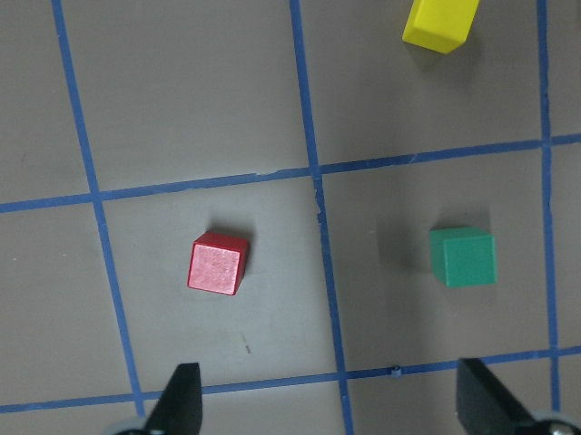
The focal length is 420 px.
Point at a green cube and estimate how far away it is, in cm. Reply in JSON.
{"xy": [463, 251], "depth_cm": 39.8}
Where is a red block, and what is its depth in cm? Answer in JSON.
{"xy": [219, 254], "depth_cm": 40.2}
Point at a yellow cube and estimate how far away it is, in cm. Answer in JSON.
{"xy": [438, 24], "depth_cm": 36.0}
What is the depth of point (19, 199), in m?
0.443
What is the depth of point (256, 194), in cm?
43.2
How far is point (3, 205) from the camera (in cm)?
44.4
